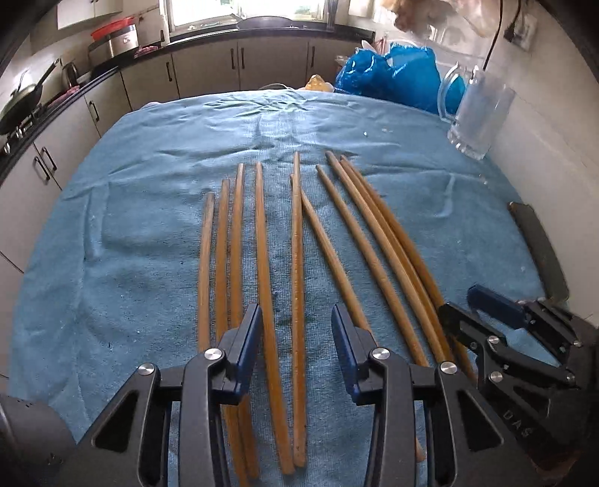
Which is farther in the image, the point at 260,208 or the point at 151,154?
the point at 151,154

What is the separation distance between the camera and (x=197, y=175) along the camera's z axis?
19.5 cm

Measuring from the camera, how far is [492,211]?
20.8 cm

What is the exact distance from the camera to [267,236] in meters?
0.16

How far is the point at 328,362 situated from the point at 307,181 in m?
0.15

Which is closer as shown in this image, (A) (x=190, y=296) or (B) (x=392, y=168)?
(A) (x=190, y=296)

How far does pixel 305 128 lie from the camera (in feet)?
0.82

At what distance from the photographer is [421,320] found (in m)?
0.14

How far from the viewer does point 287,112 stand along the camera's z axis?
0.27 metres

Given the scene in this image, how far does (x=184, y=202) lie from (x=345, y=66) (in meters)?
0.70

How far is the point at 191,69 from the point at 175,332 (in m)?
1.36

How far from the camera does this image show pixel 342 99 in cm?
31.5

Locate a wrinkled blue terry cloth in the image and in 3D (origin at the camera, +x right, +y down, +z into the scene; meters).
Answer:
(150, 232), at (-0.119, -0.015, 0.158)

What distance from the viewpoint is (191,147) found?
22.0 cm

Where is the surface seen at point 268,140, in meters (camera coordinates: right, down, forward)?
(-0.031, -0.121, 0.230)

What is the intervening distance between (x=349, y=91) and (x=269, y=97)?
0.38 metres

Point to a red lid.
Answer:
(113, 29)

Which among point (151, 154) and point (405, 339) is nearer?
point (405, 339)

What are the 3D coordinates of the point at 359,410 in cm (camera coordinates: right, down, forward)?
(3.6, 9.2, 10.6)
